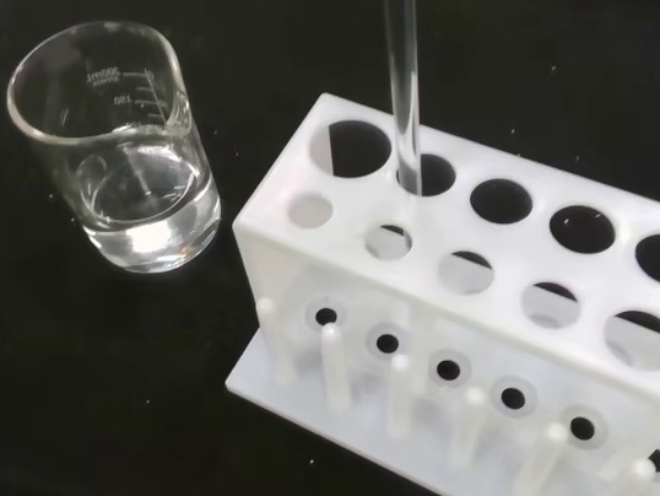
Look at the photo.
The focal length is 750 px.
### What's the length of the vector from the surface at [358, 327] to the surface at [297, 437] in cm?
5.5 centimeters

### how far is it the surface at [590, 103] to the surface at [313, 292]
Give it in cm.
It comes to 18.4 centimeters.

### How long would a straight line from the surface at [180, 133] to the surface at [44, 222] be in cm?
Around 13.1 centimeters, point to point.

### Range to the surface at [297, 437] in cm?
Roughly 31.2 centimeters from the viewpoint.

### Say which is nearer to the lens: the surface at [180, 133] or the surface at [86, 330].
That's the surface at [180, 133].

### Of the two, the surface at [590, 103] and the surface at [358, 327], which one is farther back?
The surface at [590, 103] is further.

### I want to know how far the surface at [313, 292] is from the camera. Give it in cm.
The surface at [313, 292] sits about 34.2 centimeters away.

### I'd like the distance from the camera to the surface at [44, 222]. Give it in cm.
The depth is 38.0 centimeters.

